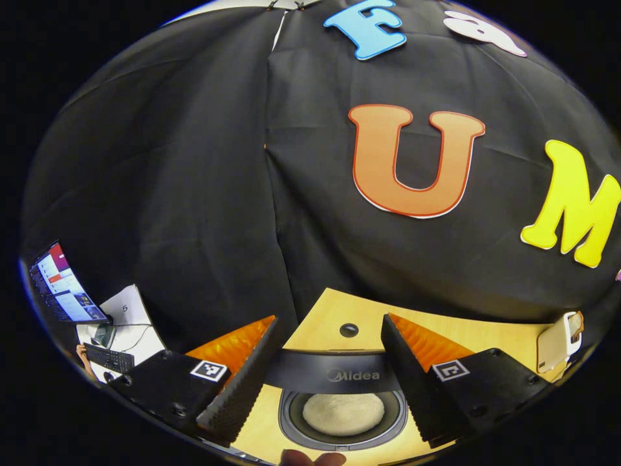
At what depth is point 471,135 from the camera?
283 millimetres

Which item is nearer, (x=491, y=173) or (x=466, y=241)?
(x=491, y=173)

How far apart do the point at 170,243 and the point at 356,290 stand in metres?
0.68

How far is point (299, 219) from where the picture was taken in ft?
2.30

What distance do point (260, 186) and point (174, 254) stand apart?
1.346 ft

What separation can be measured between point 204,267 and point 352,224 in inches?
21.64

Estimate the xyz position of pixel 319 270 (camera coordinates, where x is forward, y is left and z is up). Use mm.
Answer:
(741, -33, -158)

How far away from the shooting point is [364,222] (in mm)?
528

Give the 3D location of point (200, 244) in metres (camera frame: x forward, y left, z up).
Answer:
(0.638, 0.382, -0.042)

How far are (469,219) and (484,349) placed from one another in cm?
43.3

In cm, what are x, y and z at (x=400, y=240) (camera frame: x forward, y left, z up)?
(47.9, -22.6, -2.1)

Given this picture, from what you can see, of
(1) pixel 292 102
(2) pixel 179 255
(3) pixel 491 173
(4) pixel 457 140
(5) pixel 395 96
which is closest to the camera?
(3) pixel 491 173

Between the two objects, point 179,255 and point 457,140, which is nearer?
point 457,140

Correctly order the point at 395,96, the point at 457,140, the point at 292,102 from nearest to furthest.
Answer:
the point at 457,140 < the point at 395,96 < the point at 292,102

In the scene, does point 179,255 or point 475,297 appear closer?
point 475,297

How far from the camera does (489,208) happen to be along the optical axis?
313 mm

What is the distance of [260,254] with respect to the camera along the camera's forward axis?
747 mm

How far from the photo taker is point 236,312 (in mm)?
806

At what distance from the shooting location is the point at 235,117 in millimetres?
521

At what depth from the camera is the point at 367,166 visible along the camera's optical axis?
476 mm

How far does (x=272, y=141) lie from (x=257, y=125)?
3.26 inches

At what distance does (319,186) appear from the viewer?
22.42 inches

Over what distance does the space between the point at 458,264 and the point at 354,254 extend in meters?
0.30
